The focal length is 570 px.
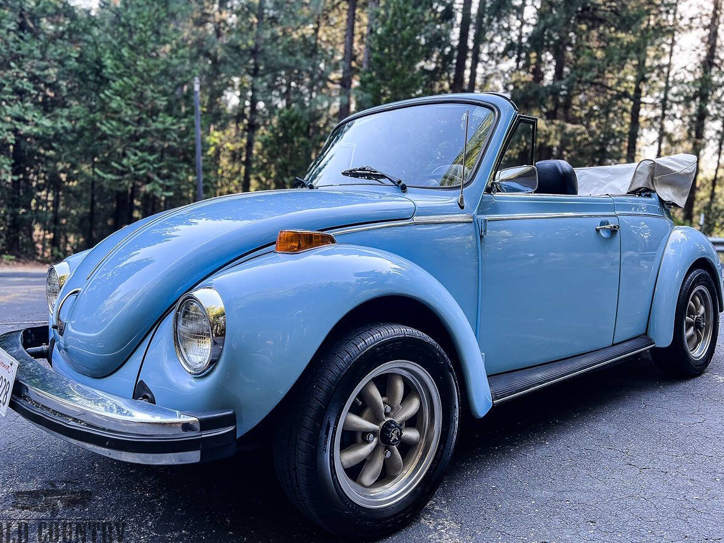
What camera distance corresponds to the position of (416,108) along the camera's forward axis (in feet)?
10.6

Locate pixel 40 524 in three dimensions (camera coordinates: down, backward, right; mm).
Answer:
(976, -2192, -1237)

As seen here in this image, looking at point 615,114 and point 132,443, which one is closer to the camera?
point 132,443

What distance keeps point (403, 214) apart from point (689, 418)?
2.32 meters

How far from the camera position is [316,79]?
23.6 metres

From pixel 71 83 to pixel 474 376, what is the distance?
21675mm

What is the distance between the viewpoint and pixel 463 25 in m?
19.7

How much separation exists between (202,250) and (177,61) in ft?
67.5

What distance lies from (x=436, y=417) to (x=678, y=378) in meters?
2.79

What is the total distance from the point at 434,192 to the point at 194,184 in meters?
19.7

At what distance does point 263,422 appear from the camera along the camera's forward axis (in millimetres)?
2030

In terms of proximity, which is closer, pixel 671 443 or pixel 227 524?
pixel 227 524

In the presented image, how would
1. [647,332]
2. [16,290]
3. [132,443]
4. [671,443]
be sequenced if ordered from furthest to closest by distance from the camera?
[16,290]
[647,332]
[671,443]
[132,443]

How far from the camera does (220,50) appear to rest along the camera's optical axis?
2293cm

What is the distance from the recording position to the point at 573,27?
20.4m

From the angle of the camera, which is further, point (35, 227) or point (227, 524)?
point (35, 227)

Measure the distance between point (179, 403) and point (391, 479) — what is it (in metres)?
0.89

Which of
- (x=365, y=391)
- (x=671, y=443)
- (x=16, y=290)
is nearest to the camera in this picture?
(x=365, y=391)

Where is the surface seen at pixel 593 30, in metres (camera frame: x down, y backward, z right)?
(-9.10, -21.37, 8.74)

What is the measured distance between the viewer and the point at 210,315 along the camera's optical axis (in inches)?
71.7

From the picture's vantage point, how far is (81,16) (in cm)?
1980

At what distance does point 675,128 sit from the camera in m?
24.3

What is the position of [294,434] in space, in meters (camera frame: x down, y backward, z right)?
(0.55, -1.91, -0.23)
